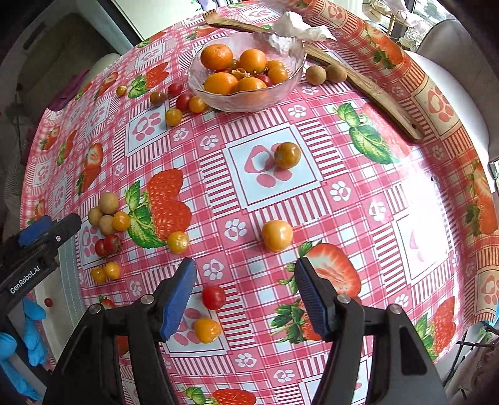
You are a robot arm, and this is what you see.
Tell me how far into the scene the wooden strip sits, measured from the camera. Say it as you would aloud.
One hundred fifty millimetres
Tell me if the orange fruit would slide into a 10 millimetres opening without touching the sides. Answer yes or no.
No
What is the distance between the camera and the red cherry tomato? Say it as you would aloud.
One hundred forty-one millimetres
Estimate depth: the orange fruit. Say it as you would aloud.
One hundred thirty-nine millimetres
